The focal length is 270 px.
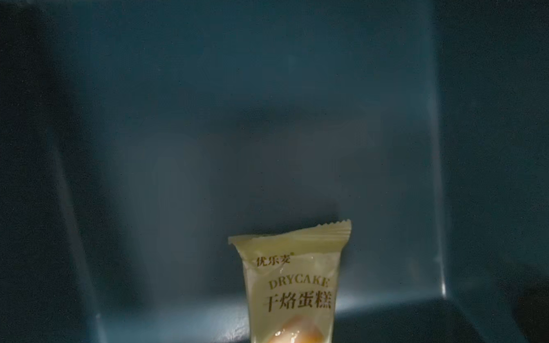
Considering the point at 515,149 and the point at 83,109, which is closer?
the point at 515,149

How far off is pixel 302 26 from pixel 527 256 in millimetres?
138

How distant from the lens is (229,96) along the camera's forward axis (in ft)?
0.482

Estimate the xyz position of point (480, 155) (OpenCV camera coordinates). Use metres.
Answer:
(0.094, -0.006, 0.126)

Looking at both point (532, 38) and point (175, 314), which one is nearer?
point (532, 38)

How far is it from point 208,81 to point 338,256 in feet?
0.350

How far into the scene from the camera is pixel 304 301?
13.6cm

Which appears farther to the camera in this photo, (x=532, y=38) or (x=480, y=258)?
(x=480, y=258)

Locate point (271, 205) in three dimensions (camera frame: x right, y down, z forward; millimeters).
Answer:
(-1, 18, 146)

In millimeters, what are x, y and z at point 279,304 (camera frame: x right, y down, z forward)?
(3, 65, 136)

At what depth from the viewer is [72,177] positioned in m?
0.140

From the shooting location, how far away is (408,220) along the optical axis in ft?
0.496

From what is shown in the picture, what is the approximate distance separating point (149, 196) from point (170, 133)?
0.107ft

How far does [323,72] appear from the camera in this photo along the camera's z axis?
0.495 ft

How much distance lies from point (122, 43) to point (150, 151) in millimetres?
51

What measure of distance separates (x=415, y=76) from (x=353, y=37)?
3.9cm

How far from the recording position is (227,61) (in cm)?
14.8

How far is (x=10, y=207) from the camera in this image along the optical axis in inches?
4.27

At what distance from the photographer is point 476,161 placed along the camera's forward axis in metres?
0.128

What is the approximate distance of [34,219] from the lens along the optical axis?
11.8cm

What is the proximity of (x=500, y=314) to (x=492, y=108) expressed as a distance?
85 mm
